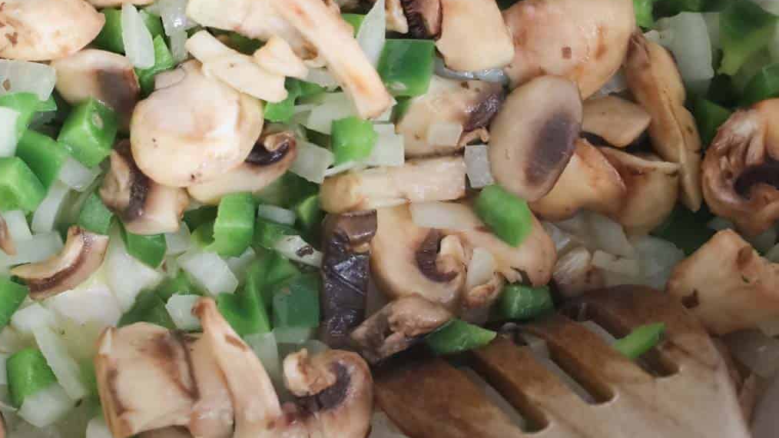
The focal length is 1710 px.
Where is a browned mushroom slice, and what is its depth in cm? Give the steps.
Position in the image: (666, 112)
Opposite edges: (635, 31), (701, 204)
Apparent span = √((701 − 635)² + (204 − 31)²) = 185 px
Physical span ≈ 3.9 cm
Depth = focal length × physical span ÷ apparent span = 1710 × 3.9 ÷ 185 = 36.0 cm
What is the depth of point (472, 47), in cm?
35.9
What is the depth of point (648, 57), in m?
0.367
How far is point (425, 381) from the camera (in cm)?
34.1
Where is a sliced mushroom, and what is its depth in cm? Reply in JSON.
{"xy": [286, 22], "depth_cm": 35.2}
